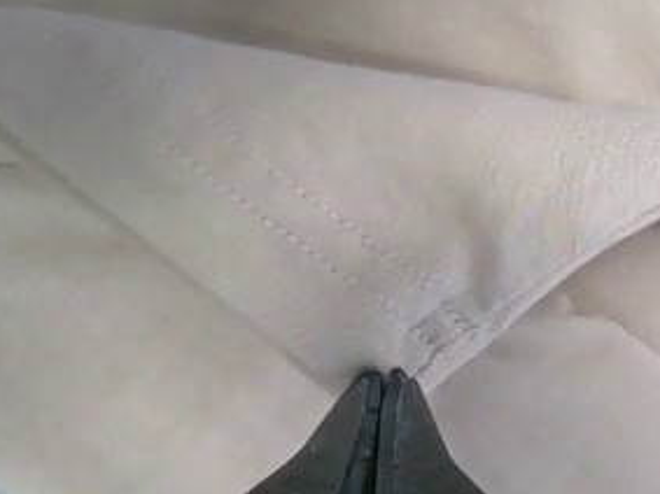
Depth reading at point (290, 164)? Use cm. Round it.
17

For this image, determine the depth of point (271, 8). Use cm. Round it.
19

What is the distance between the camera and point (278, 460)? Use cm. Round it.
19

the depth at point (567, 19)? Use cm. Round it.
18

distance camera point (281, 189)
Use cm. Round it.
17

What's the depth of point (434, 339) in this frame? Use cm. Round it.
17

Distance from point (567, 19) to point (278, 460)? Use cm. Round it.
11

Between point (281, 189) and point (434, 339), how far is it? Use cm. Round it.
4

